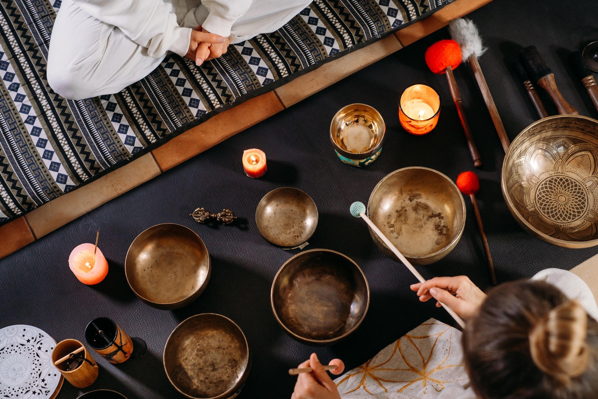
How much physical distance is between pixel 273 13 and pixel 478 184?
925mm

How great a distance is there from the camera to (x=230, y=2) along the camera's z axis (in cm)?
137

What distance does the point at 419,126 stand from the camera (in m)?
1.35

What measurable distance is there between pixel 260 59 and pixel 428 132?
66 cm

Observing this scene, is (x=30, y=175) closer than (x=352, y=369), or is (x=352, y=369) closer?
(x=352, y=369)

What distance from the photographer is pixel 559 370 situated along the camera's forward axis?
593mm

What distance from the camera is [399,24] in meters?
1.59

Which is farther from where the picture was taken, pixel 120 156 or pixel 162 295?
pixel 120 156

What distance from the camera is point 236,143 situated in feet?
4.81

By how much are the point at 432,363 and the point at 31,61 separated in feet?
5.56

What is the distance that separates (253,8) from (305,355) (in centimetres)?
117

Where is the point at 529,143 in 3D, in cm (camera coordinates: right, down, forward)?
(71, -17, 128)

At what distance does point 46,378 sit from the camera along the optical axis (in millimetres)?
1203

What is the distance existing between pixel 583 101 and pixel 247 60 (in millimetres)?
1204

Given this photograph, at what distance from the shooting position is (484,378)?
65 cm

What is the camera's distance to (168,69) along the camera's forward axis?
155 centimetres

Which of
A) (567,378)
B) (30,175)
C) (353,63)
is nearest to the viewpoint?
(567,378)

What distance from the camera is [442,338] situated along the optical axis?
116 centimetres

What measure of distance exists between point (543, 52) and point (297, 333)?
134 centimetres

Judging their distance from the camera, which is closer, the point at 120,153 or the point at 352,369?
the point at 352,369

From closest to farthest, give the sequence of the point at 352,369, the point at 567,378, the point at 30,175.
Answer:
the point at 567,378
the point at 352,369
the point at 30,175

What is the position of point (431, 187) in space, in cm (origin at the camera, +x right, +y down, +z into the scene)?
(40, -4, 128)

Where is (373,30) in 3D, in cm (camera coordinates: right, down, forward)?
(28, -63, 157)
